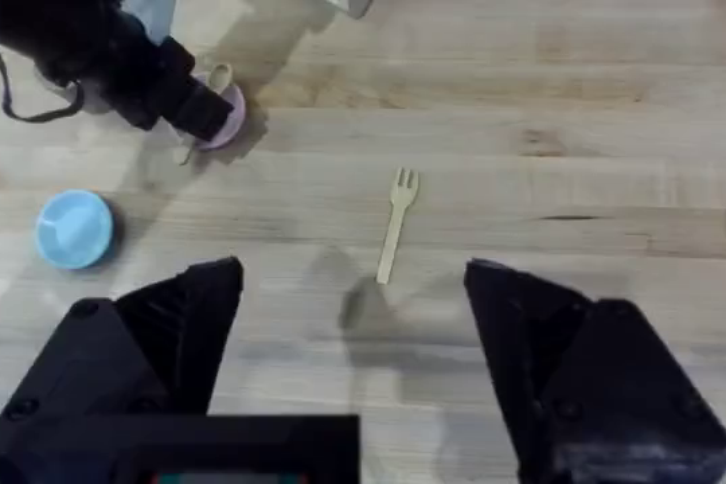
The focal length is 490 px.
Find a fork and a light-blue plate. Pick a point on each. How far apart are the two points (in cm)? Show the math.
Fork: at (406, 182), depth ≈ 46.8 cm
Light-blue plate: at (74, 219), depth ≈ 48.9 cm
Gap in the image plane ≈ 33.0 cm
Depth gap = 48.9 - 46.8 = 2.1 cm
Straight-line distance = sqrt(gap in the image plane^2 + depth gap^2) = sqrt(33.0^2 + 2.1^2) = 33.1 cm
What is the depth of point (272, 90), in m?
0.494
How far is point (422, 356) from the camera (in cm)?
44.8
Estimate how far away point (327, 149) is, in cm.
48.1
